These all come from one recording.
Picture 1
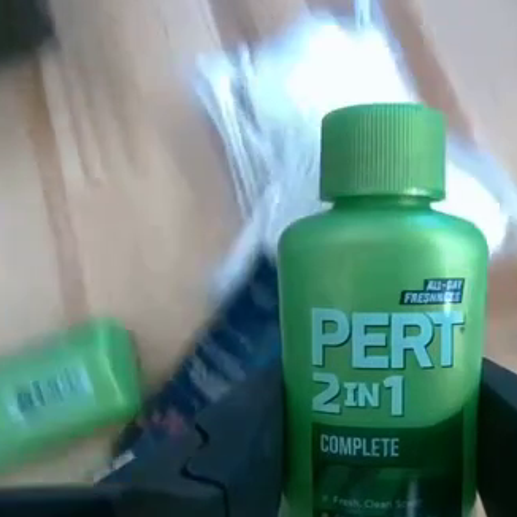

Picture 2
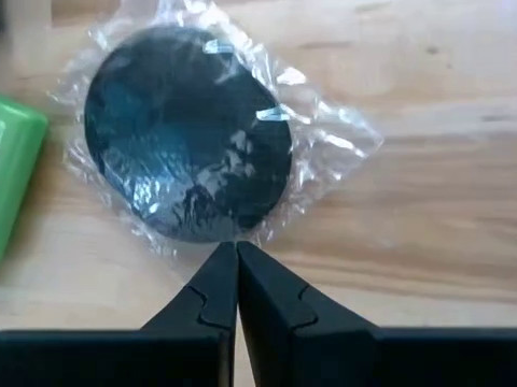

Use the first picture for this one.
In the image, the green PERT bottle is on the right.
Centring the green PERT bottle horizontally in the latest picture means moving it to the right.
